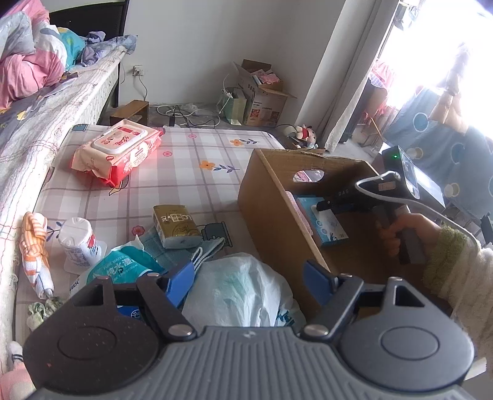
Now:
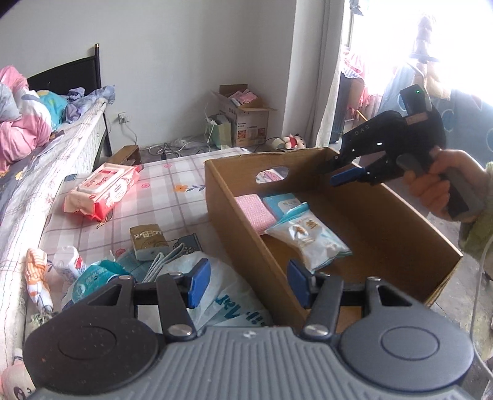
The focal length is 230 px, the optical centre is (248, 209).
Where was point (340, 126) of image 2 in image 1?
[351, 129]
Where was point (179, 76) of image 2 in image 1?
[206, 41]
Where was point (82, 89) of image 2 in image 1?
[103, 34]
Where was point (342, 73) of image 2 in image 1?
[369, 79]
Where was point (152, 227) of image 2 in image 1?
[181, 210]
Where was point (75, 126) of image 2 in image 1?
[90, 70]
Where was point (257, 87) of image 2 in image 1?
[281, 70]
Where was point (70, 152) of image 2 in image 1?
[82, 98]
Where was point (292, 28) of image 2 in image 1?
[334, 23]
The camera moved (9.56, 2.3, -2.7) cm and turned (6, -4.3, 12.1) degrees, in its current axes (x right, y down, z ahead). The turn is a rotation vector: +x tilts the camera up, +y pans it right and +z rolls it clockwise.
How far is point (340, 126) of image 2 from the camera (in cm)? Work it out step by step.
In image 1: (351, 129)
Lens distortion: too large to triangulate
Estimated depth: about 200.8 cm
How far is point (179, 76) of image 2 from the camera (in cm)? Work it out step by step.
In image 1: (206, 41)
Lens distortion: too large to triangulate
Estimated depth: about 162.5 cm
